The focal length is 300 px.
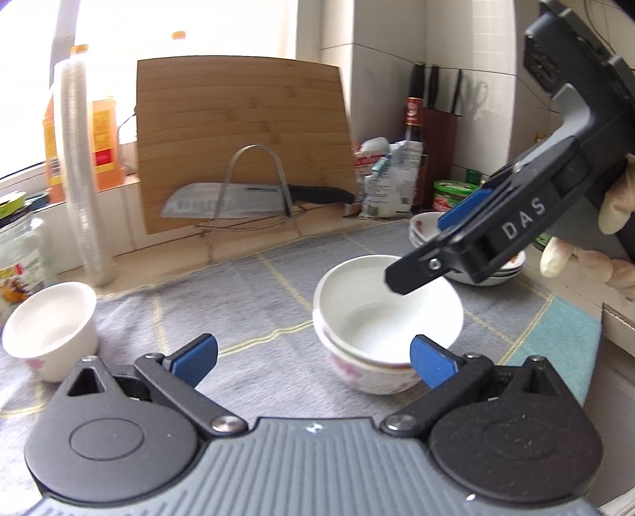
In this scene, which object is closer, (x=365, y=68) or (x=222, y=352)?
(x=222, y=352)

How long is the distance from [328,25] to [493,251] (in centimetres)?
65.1

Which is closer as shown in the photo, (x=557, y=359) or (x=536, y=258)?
(x=557, y=359)

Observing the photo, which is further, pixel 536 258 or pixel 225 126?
pixel 536 258

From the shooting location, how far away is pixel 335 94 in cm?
45.4

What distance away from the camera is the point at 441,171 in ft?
1.956

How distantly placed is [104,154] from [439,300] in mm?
458

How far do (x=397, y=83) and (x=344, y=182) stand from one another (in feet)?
1.048

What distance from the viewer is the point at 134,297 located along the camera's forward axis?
0.297m

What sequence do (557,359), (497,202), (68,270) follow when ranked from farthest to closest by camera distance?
1. (68,270)
2. (557,359)
3. (497,202)

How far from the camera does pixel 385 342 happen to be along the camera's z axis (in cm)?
23.0

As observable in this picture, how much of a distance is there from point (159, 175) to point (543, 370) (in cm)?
40.2

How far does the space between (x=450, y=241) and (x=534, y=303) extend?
12.55 inches

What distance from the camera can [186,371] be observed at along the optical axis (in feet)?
0.322

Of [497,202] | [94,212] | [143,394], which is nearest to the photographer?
[143,394]

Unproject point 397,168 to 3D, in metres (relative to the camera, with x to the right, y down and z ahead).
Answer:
(0.156, -0.184, 0.522)

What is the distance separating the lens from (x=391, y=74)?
0.546 metres

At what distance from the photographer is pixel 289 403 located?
0.204 m

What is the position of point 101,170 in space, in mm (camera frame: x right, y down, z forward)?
(-311, -139, 333)

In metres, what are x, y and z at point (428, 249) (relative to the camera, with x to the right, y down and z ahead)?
(0.057, -0.008, 0.141)

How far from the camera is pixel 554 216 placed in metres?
0.084

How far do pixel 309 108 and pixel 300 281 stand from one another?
0.931 feet

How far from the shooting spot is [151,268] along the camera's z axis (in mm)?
363
